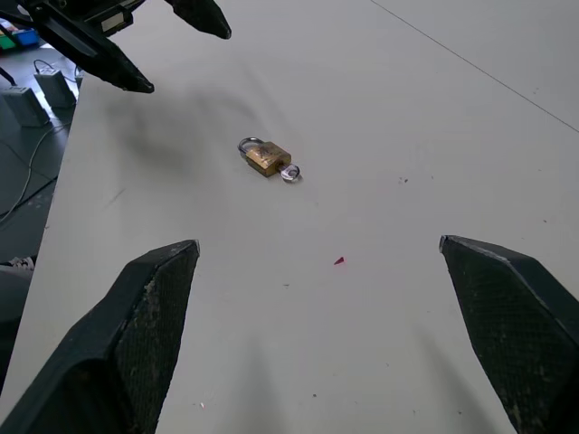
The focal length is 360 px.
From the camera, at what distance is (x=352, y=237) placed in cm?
20.2

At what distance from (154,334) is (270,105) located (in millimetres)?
251

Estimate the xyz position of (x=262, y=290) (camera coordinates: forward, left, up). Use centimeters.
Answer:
(18.0, 1.1, -3.7)

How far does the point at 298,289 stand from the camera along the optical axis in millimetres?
181

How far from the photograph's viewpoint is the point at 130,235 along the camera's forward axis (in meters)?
0.208

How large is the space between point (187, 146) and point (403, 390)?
0.208 m

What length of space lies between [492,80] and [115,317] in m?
0.348

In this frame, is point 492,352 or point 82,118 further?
point 82,118

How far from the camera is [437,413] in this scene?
0.128 meters

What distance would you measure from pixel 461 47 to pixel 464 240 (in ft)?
1.107

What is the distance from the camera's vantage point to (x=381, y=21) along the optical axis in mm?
413

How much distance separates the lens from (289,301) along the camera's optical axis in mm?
176

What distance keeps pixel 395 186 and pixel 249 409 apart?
15.3 cm

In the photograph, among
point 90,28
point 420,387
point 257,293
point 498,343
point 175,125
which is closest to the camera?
point 498,343

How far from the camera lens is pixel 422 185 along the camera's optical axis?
22.5 centimetres

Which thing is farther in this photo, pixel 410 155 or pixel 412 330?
pixel 410 155

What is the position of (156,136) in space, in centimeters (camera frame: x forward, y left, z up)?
(27.2, 9.9, 6.2)

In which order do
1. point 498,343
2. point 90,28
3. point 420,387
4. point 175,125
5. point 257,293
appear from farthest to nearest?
point 175,125 > point 90,28 > point 257,293 > point 420,387 > point 498,343

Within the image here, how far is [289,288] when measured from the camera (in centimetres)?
18.1

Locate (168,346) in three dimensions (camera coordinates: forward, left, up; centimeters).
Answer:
(7.8, 2.6, -2.9)

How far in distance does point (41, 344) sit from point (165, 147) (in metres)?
0.149

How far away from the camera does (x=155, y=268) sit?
0.075 meters
